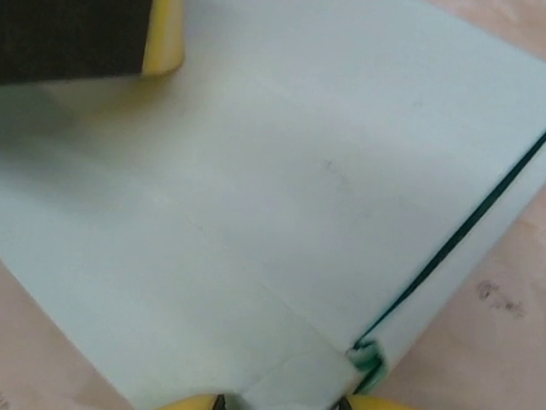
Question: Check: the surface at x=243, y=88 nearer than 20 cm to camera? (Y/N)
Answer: Y

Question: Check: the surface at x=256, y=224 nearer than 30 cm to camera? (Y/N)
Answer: Y

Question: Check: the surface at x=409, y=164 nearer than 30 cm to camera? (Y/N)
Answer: Y

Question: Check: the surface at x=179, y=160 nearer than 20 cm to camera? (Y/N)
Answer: Y

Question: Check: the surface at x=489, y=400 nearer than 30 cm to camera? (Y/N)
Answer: Y

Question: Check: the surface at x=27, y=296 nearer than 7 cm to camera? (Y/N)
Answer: N

